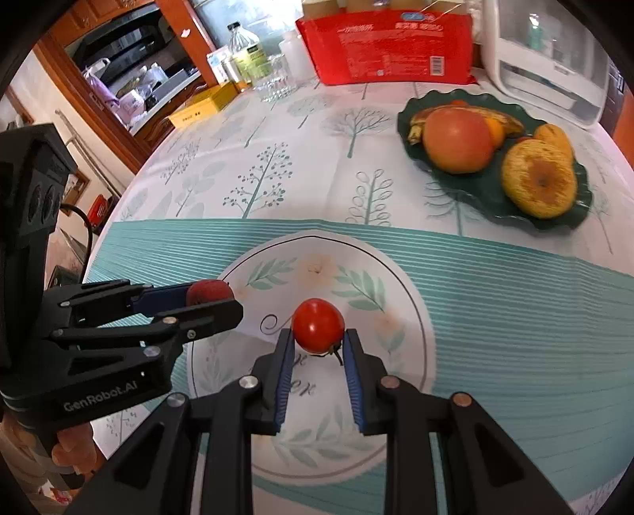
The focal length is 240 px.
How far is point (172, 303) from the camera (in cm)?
13.7
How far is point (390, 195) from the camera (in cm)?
20.1
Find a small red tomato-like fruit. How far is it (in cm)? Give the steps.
Position in the image: (317, 326)
Edge pixels: (311, 353), (324, 300)
Span in pixels = √((324 − 311)² + (353 − 300)²) = 55 px
True span ≈ 2.7 cm
Depth = focal length × true span / span in pixels = 240 × 2.7 / 55 = 11.8 cm
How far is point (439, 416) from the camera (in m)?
0.062
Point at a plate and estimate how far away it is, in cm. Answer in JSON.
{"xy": [480, 190], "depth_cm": 16.7}
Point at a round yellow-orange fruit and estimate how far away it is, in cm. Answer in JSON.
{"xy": [456, 136], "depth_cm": 15.0}
